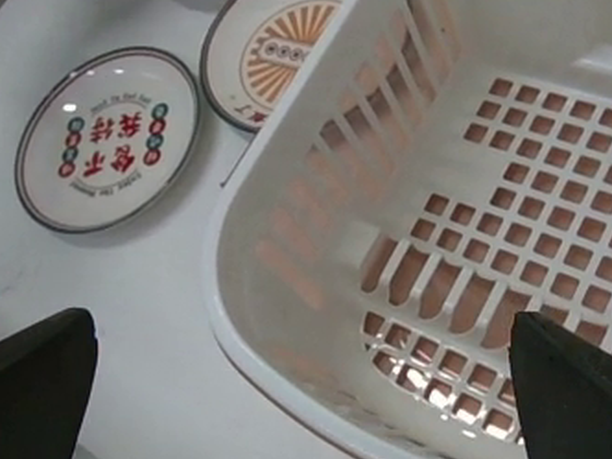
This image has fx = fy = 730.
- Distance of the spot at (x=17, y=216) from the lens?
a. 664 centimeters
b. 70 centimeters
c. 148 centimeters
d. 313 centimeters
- b
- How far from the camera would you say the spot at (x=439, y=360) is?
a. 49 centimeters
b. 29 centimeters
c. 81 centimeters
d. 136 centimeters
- a
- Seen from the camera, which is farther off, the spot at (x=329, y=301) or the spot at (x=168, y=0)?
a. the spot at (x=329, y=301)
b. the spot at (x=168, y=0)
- b
